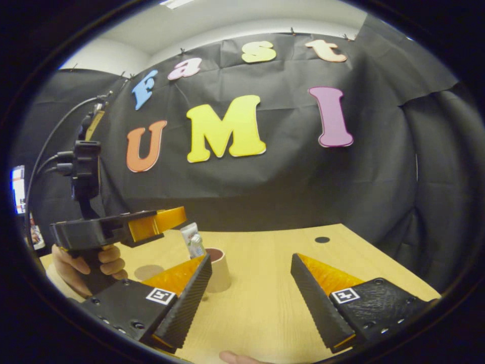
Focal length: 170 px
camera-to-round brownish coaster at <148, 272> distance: 0.337 meters
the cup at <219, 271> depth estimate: 0.286 meters
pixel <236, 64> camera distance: 0.691 meters
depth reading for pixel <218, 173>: 0.678 meters
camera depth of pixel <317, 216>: 0.607 meters
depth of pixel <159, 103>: 0.792 meters
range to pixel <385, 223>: 0.484 meters
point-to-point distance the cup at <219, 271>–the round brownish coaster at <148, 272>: 0.247 meters
